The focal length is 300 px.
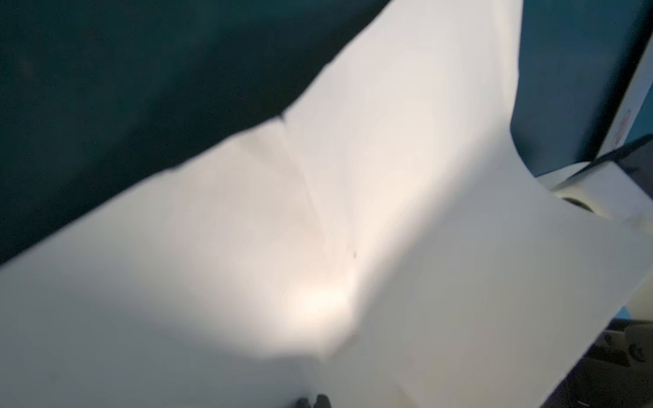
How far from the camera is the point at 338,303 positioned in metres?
0.096

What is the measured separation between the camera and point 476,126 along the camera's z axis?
114mm

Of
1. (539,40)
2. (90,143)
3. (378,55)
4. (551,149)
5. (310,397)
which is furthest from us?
(551,149)

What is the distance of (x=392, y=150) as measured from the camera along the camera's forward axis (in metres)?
0.086

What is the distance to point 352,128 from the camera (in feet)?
0.233

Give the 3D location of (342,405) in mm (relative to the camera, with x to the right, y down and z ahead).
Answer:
(5, 62, 93)

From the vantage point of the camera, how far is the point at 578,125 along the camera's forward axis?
18.6 centimetres

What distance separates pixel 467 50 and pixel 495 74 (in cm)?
2.4

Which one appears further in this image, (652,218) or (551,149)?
(551,149)

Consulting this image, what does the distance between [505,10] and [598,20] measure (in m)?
0.092

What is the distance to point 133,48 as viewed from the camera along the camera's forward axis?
4.5cm

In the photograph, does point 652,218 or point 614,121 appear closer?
point 652,218

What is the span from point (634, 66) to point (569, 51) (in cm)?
13.0

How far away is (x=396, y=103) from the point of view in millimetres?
80

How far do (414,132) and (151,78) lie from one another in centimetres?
6.8

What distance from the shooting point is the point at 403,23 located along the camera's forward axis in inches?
2.84

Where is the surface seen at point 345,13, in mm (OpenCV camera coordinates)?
(3, -35, 62)

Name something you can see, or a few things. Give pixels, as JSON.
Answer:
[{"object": "letter paper", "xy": [307, 243]}]
